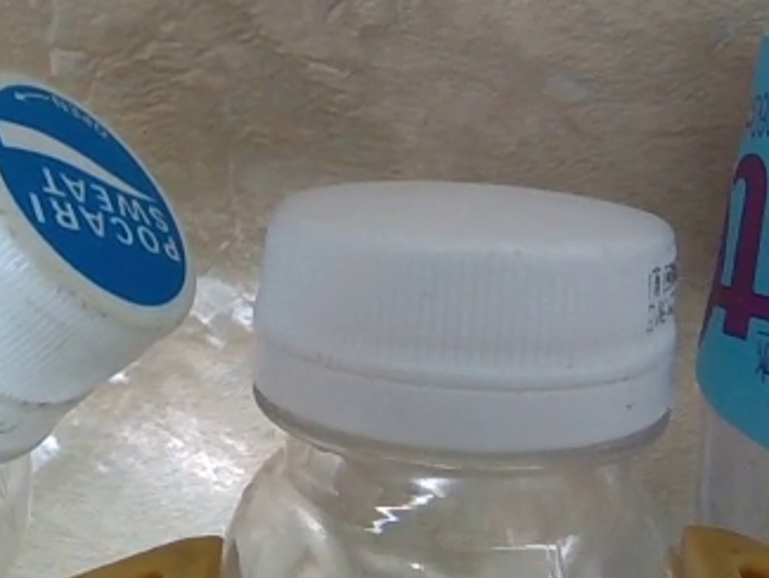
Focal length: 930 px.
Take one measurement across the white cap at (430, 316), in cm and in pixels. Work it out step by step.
True span ≈ 3.7 cm
Edges: (256, 308), (675, 329)
Span in pixels = √((675 - 256)² + (329 - 308)²) = 420 px
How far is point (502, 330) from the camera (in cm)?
7.3
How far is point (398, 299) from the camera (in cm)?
7.4
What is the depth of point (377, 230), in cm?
7.6
